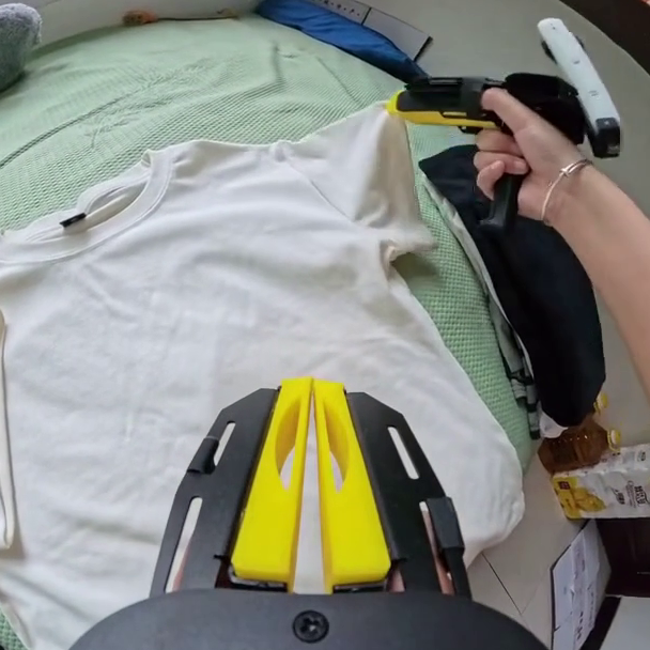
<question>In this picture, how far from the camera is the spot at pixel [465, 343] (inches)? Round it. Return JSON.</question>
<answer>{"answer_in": 14}</answer>
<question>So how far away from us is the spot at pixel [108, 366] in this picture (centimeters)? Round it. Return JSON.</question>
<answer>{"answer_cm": 21}</answer>
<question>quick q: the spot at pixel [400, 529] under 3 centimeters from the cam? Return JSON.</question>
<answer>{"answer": false}</answer>
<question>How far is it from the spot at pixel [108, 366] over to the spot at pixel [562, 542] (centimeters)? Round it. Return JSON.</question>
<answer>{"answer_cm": 196}</answer>
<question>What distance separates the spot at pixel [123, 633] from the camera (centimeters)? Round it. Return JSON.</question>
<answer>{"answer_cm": 3}</answer>
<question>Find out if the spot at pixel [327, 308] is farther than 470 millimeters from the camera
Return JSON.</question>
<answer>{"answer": false}</answer>
